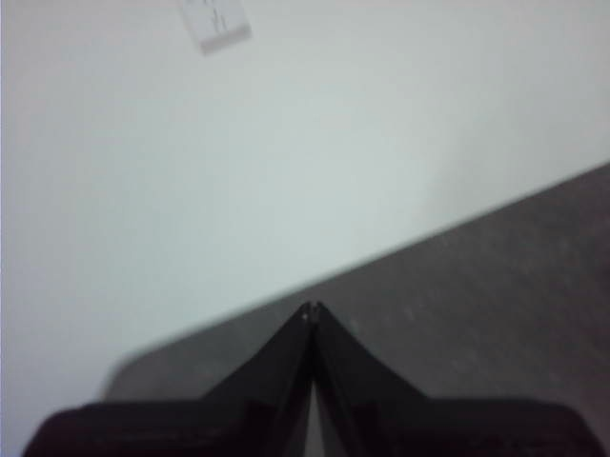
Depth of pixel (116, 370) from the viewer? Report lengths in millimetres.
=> Roughly 846 mm.
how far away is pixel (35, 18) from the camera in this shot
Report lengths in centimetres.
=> The depth is 64.2 cm.
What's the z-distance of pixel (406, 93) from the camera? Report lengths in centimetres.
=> Its depth is about 76.3 cm.
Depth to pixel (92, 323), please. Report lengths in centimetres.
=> 81.4 cm.
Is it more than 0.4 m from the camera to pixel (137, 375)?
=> Yes.
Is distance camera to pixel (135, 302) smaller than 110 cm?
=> Yes.
